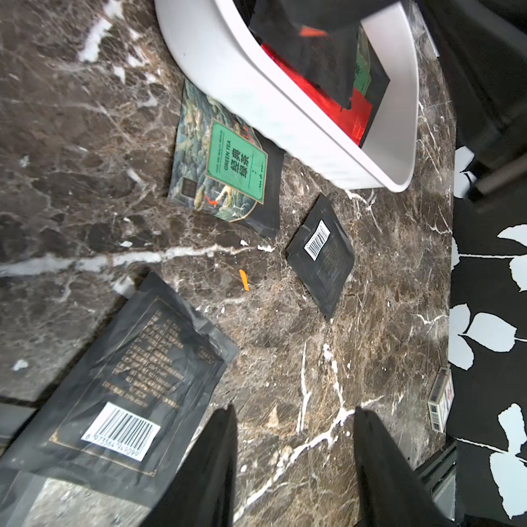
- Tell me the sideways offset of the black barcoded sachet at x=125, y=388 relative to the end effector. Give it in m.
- left 0.089 m
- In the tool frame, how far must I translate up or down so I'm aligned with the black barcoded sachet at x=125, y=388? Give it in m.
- down 0.034 m
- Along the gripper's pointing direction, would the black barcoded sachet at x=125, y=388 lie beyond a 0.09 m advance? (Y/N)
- N
